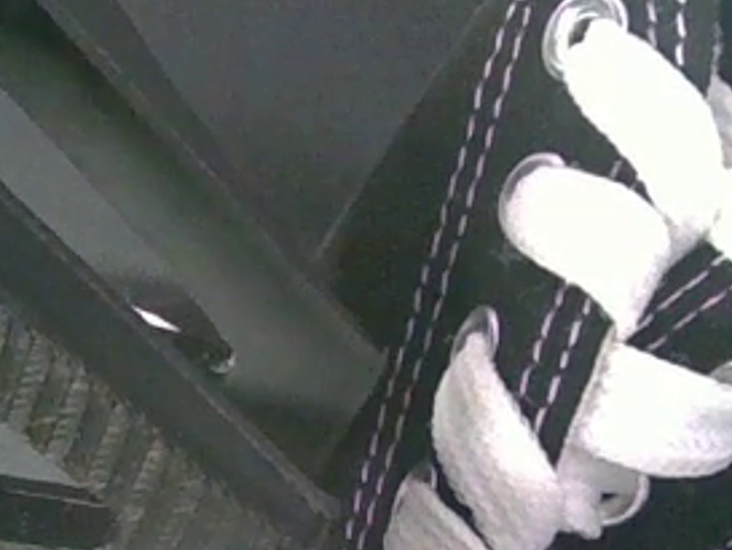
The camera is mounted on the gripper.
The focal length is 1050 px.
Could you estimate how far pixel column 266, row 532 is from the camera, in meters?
0.082 meters
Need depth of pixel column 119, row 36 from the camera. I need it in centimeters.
10.1 centimeters
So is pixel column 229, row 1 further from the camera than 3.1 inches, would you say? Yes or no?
yes
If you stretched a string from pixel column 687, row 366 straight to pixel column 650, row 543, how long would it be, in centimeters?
1.9 centimeters
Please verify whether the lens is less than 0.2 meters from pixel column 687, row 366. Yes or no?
yes
